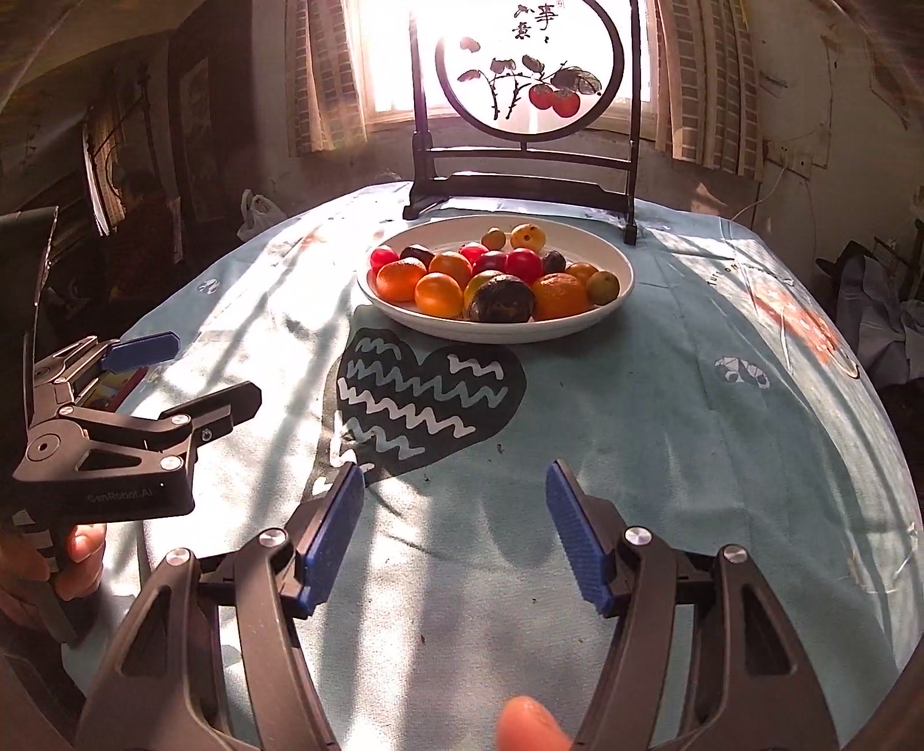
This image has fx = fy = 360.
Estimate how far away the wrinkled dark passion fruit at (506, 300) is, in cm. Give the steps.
Real size ≈ 4.2 cm
Edge pixels: (472, 295), (534, 305)
Size in the image = √((534 - 472)² + (305 - 295)²) = 63 px
Depth = focal length · real size / size in the image = 360 · 4.2 / 63 = 24.0 cm
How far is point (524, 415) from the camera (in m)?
0.21
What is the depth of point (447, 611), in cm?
12.9
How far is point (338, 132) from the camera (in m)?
1.00
